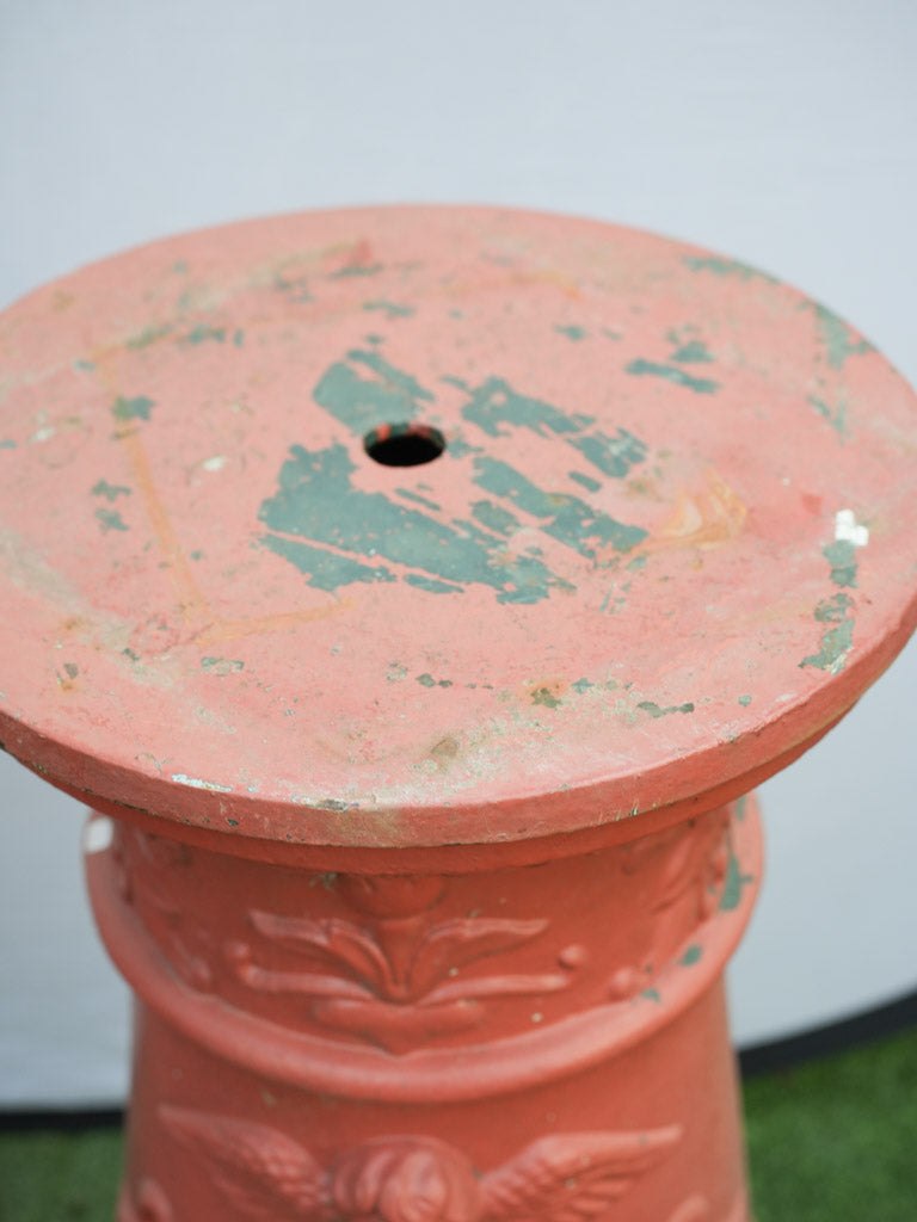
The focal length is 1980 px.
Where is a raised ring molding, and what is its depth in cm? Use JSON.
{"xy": [429, 1066], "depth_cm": 65.0}
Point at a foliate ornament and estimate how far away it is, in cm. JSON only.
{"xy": [397, 963], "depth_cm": 62.8}
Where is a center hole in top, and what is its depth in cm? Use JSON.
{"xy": [404, 444], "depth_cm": 70.8}
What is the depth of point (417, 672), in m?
0.594
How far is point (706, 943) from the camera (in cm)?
69.7
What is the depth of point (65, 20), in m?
0.908
